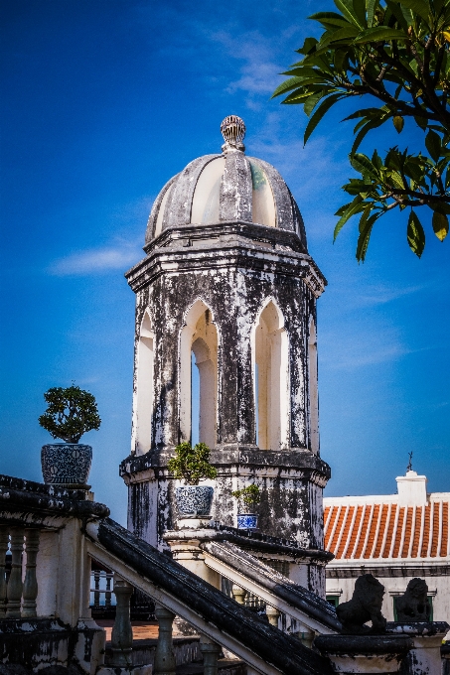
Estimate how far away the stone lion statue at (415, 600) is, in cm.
673.8
